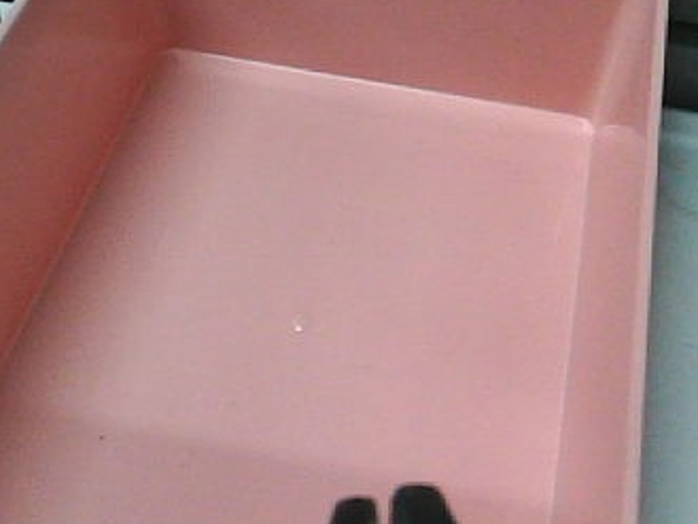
Looking at this photo, what's the depth of the spot at pixel (x=90, y=128)? Give it in cm. Answer: 46.0 cm
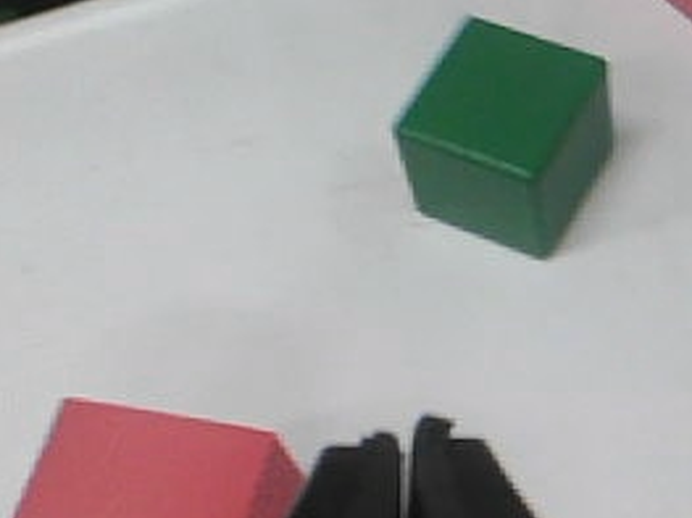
Looking at this photo, what's the depth of the spot at pixel (x=359, y=277)? Give it in cm. Answer: 41.1 cm
